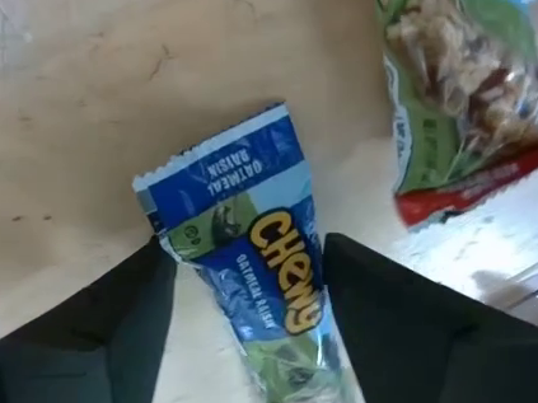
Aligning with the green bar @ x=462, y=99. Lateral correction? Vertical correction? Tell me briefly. That's 38 mm right and 43 mm up.
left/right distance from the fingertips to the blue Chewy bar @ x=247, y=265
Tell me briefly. Estimate: 4 mm left.
